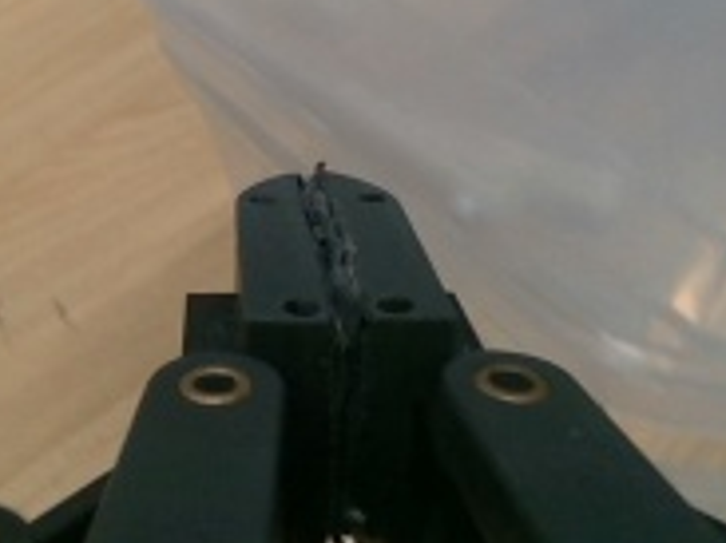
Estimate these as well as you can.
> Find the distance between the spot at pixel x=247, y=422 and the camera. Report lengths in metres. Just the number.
0.071
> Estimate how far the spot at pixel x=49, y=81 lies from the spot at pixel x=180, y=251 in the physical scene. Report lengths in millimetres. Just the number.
112
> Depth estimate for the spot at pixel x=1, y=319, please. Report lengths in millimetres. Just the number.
291
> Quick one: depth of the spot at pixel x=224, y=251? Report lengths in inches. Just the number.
11.8
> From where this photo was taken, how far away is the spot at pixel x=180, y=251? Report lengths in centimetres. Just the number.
30.1
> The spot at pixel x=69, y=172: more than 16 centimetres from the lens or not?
yep
